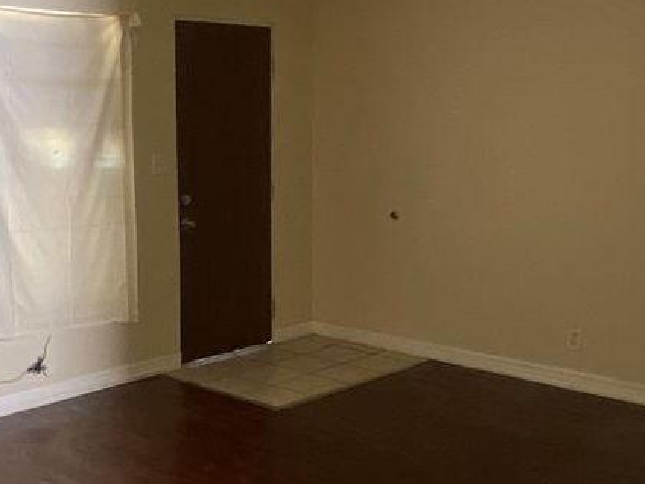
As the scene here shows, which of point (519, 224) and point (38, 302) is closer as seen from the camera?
point (38, 302)

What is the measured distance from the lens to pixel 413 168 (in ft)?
17.8

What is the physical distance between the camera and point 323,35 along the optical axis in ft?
18.9

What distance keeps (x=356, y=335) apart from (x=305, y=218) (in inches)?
33.2

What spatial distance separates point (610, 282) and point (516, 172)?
0.76 metres

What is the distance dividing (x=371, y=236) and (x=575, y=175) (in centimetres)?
134

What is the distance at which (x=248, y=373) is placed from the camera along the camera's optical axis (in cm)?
503

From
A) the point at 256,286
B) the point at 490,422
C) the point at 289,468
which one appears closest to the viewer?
the point at 289,468

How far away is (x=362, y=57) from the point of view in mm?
5582

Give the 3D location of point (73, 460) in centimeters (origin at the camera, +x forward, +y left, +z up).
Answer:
(365, 107, -94)

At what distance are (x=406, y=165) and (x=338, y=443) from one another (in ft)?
6.74

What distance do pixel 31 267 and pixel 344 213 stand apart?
2290 mm

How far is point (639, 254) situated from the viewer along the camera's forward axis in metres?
4.65

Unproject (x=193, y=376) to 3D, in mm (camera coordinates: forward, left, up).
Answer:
(4938, 737, -770)

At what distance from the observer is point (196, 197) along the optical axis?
5133 mm

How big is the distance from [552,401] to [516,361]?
44 cm

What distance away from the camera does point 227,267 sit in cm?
537

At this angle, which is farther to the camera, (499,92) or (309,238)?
(309,238)

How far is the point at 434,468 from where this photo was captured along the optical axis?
3.79 metres

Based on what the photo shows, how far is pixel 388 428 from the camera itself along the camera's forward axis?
4.23m

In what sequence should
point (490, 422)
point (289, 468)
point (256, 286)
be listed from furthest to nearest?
point (256, 286)
point (490, 422)
point (289, 468)

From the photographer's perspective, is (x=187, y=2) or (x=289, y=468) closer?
(x=289, y=468)

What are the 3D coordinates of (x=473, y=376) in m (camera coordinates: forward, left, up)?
(5.12, -0.83, -0.76)
